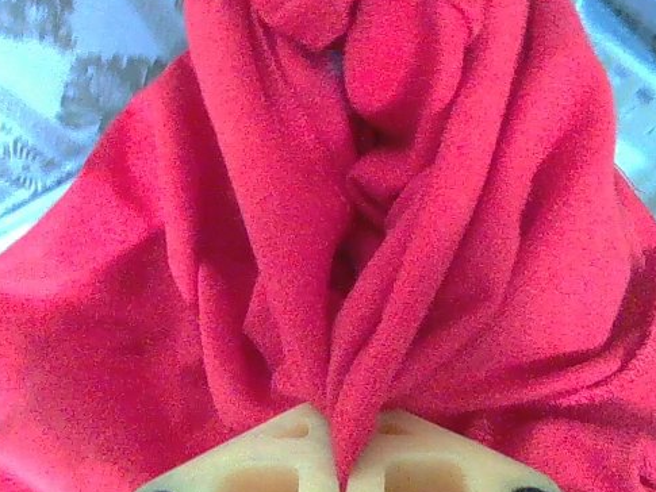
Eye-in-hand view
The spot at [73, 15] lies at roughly 241 mm from the camera.
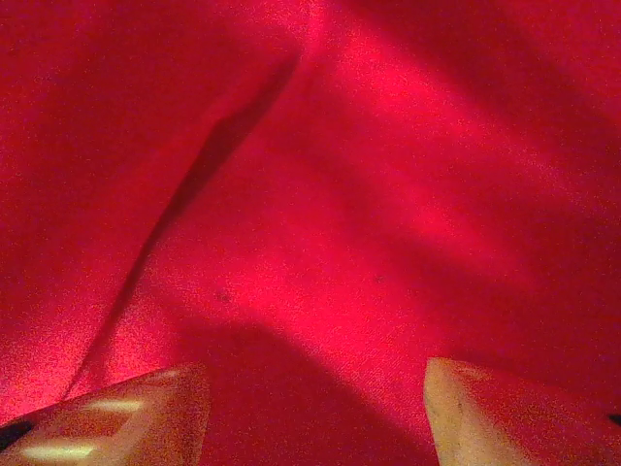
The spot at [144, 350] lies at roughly 113 mm from the camera.
